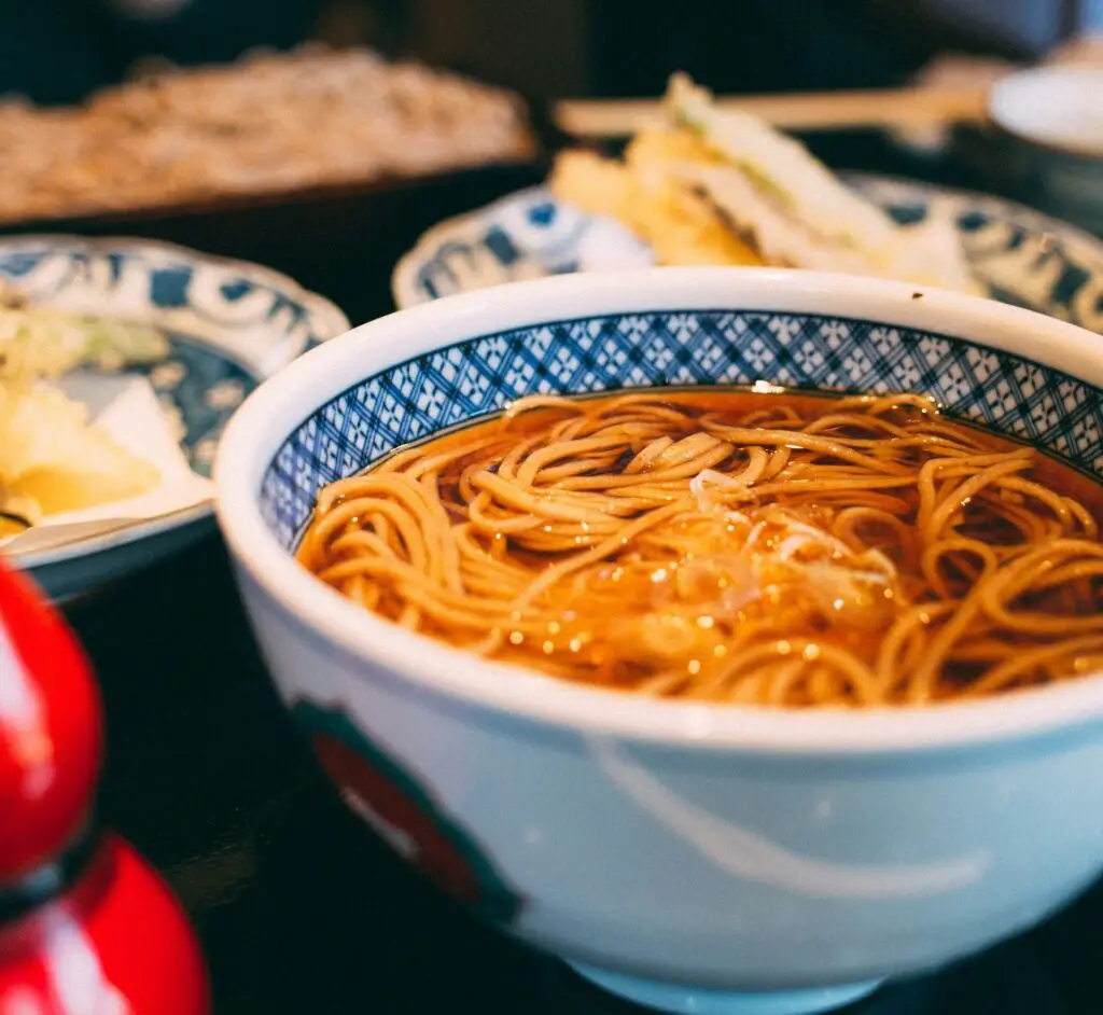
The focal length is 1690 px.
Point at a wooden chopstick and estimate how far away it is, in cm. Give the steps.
Position in the image: (793, 111)
Endpoints: (552, 114), (985, 105)
Size in pixels = √((985 − 552)² + (114 − 105)²) = 433 px
Real size ≈ 16.0 cm
Distance from the camera = focal length × real size / size in pixels = 1690 × 16.0 / 433 = 62.4 cm
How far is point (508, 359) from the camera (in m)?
0.35
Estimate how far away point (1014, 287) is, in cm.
48.7
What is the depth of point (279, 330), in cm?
45.8
